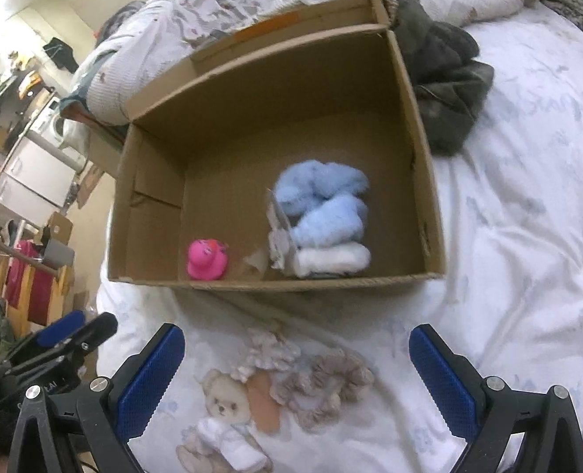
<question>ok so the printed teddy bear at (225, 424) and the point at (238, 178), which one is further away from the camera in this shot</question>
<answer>point at (238, 178)</answer>
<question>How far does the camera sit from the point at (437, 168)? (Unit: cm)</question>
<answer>23.9</answer>
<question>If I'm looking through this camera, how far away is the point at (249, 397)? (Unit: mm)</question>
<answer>207</answer>
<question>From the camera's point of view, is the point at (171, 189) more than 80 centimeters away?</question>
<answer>no</answer>
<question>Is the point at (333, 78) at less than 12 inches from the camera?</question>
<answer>yes</answer>
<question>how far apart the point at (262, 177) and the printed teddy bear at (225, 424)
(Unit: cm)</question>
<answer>25.3</answer>
